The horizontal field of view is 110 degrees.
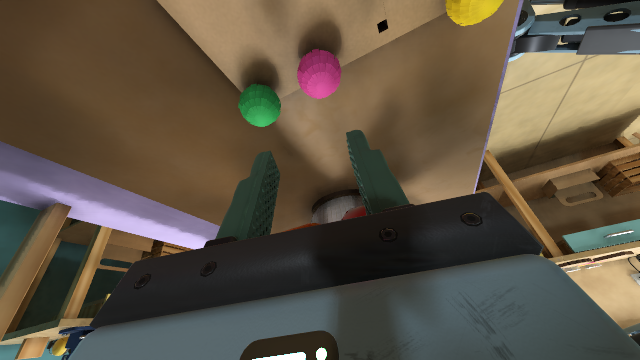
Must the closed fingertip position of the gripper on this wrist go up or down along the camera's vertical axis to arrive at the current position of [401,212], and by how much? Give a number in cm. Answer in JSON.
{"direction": "down", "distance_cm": 2.6}

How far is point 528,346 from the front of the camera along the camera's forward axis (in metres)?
0.036

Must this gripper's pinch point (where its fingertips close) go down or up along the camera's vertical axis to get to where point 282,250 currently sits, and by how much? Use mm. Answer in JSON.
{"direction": "down", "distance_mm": 37}

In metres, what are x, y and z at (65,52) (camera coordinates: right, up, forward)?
(-0.189, 0.095, 0.169)

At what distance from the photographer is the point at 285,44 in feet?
0.557

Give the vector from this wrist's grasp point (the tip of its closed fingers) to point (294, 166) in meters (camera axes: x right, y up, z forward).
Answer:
(-0.030, 0.002, 0.166)

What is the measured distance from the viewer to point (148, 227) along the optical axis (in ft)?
1.410

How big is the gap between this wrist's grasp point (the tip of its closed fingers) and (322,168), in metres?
0.179

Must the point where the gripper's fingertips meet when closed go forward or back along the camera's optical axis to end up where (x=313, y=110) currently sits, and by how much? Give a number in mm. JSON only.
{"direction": "forward", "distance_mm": 90}

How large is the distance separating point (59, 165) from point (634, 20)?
3.196 feet

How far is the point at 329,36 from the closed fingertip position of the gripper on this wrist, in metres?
0.092

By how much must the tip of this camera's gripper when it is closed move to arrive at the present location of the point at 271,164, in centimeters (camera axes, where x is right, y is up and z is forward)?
(-2.5, -0.7, -0.9)

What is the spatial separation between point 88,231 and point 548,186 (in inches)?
124.58

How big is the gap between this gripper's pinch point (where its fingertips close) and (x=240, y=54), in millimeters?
97

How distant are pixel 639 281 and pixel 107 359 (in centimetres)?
269.1

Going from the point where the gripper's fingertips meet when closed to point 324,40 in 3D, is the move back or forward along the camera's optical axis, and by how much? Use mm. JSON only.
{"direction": "forward", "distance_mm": 19}

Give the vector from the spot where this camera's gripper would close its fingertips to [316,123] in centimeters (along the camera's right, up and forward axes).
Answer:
(0.2, 4.7, 10.6)

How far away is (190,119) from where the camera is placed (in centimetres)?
23.2

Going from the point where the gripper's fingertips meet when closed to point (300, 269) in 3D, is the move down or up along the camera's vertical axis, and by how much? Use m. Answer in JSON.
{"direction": "down", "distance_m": 0.040}

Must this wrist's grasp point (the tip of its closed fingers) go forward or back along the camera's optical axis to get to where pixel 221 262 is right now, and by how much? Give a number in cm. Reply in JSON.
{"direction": "back", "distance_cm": 8.7}
